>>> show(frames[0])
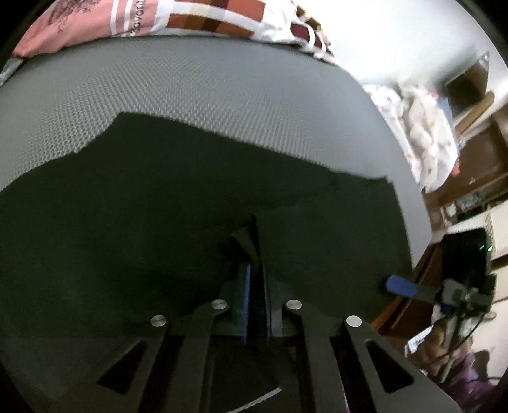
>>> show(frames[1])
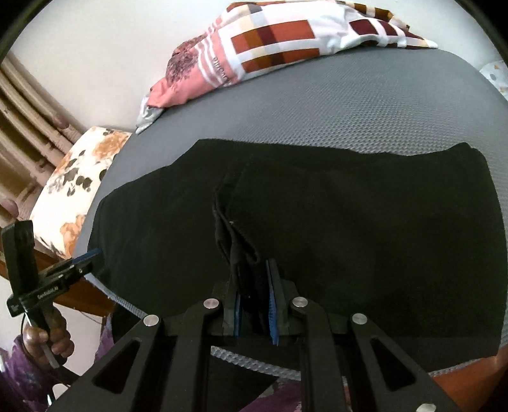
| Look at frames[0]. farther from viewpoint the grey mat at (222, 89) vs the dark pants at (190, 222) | grey mat |
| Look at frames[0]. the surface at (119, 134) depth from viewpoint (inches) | 4.7 |
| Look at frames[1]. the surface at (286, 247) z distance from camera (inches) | 5.6 |
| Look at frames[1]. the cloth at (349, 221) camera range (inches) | 5.3 |
